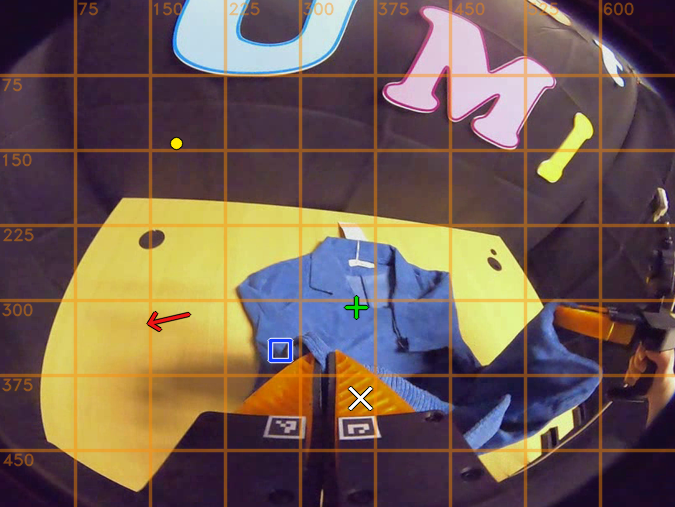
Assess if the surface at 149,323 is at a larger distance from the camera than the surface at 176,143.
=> nope
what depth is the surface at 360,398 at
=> 95 mm
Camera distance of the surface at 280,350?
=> 301 mm
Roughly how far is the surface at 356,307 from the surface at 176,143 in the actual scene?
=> 512 mm
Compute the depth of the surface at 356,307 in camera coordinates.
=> 430 mm
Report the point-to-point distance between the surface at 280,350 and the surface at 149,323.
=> 217 mm
